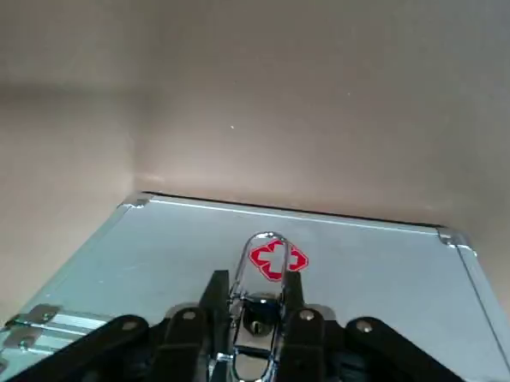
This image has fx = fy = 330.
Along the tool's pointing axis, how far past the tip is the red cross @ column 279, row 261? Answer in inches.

Approximately 1.5 inches

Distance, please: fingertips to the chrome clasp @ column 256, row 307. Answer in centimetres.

Approximately 1.2 centimetres

